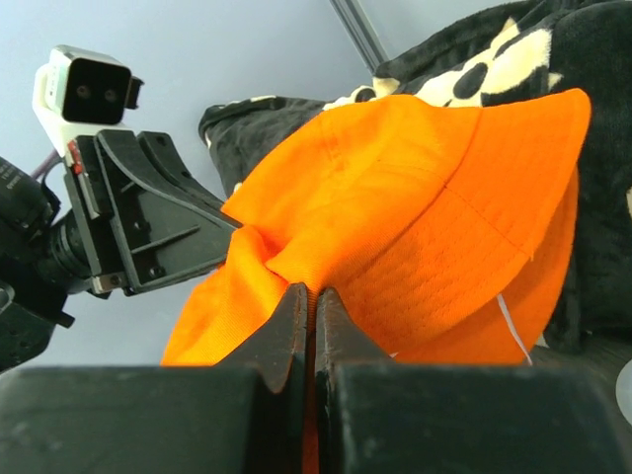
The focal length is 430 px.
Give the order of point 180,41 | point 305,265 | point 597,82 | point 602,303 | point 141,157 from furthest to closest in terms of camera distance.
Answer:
1. point 180,41
2. point 602,303
3. point 597,82
4. point 141,157
5. point 305,265

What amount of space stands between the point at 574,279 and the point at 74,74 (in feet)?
1.362

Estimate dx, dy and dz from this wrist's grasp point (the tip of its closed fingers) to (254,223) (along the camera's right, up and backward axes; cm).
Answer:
(-3.0, 2.7, -6.9)

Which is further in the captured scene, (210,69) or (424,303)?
(210,69)

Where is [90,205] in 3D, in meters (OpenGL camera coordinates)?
(-0.132, 0.018, -0.250)

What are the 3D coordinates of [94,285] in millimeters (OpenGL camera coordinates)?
(-127, -28, -244)

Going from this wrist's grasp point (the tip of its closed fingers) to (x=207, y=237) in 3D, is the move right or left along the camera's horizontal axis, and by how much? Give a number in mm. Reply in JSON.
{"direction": "left", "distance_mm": 58}

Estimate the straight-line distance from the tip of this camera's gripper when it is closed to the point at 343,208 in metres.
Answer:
0.034

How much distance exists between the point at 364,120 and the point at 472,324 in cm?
10.9

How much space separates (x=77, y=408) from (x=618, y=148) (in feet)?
1.229

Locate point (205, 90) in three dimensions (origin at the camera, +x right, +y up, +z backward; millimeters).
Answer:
(-178, 237, -692)

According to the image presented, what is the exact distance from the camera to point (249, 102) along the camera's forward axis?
2.112 ft

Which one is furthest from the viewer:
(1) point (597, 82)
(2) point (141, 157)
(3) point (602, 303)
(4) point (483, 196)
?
(3) point (602, 303)

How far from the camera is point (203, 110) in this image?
0.702 metres

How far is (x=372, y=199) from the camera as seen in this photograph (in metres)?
0.162

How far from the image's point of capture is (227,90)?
27.74 inches

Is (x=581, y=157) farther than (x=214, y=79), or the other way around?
(x=214, y=79)

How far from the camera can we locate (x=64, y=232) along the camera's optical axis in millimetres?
284

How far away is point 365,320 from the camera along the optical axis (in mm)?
147

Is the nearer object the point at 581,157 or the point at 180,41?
the point at 581,157

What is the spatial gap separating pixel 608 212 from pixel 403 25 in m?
0.453

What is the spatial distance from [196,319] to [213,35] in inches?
23.74

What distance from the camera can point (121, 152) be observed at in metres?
0.253

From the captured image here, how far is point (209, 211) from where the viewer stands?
0.235 metres

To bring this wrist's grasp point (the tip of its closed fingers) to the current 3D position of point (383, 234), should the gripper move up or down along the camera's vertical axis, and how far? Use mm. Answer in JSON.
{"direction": "up", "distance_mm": 21}

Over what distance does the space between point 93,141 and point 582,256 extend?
0.394 m

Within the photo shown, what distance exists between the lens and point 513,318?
0.162 m
